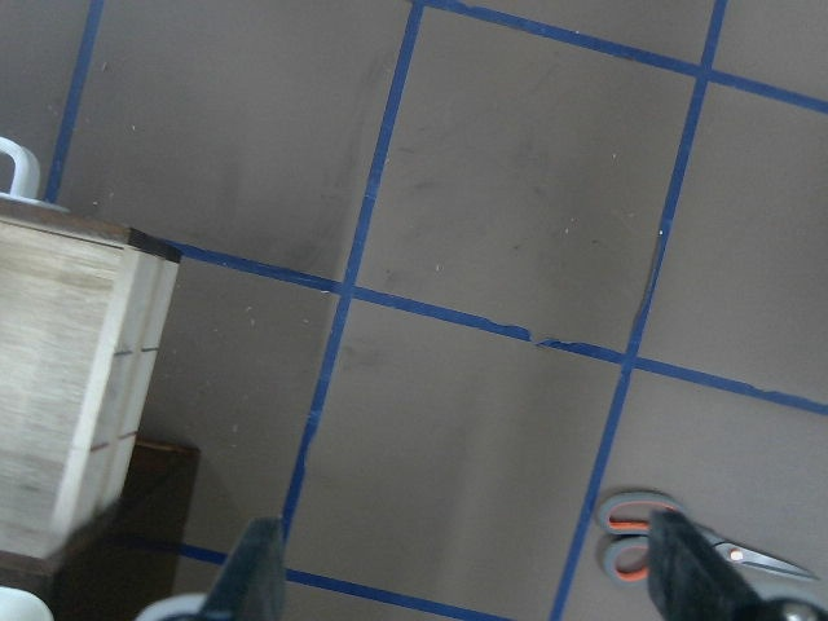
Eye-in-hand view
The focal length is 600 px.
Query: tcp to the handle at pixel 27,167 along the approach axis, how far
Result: 0.18 metres from the fingertips.
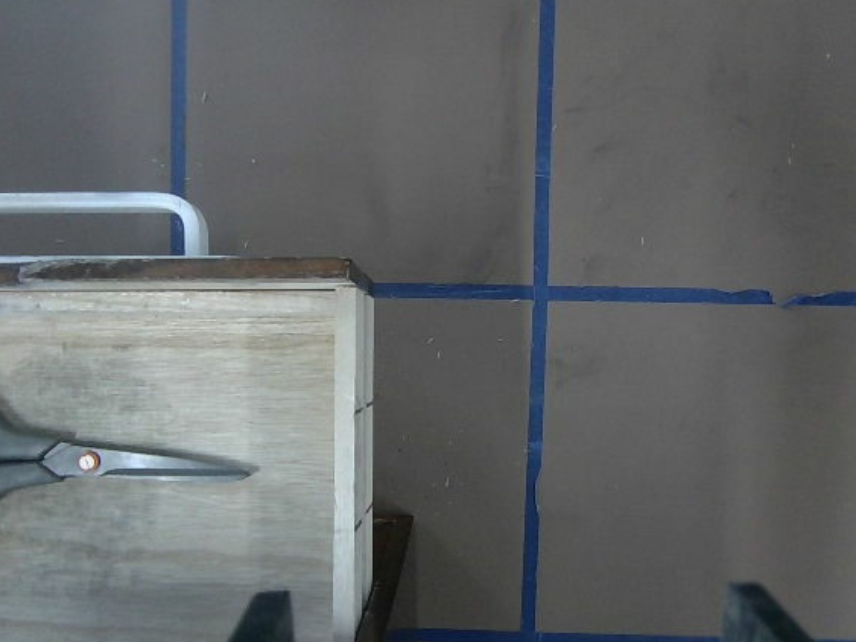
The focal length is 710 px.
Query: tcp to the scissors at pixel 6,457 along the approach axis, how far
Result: 0.19 metres from the fingertips.
